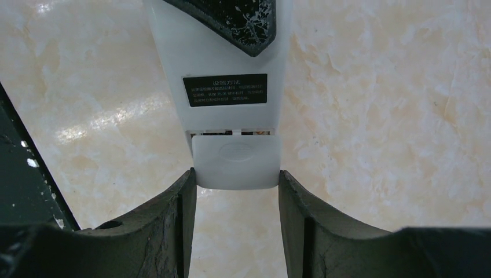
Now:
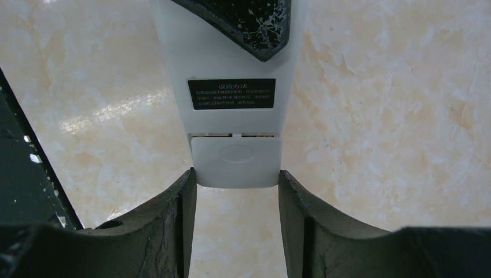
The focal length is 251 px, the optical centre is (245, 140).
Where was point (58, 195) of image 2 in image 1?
[55, 198]
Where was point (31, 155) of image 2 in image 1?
[28, 160]
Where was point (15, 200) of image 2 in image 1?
[14, 204]
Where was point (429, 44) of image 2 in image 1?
[410, 42]
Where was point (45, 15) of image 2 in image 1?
[40, 24]
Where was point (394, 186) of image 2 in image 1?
[384, 180]
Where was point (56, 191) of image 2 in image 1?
[53, 195]
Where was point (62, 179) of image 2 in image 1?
[59, 183]
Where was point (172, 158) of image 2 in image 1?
[167, 158]
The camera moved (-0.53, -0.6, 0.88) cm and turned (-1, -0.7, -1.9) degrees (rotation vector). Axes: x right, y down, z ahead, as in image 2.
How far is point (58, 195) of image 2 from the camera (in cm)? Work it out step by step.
Match in image 1: (55, 198)
Lens distortion: small
With the camera's turn undone = (55, 198) rotated by (1, 0.7, 1.9) degrees = (59, 187)
Parallax in y = 187 - 195 = -8 px, too small to triangulate
Estimated depth ≈ 23.0 cm
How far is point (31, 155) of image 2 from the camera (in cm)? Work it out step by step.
Match in image 1: (28, 160)
Lens distortion: small
With the camera's turn undone = (28, 160) rotated by (1, 0.7, 1.9) degrees = (33, 148)
Parallax in y = 148 - 155 = -7 px, too small to triangulate
Estimated depth ≈ 21.9 cm
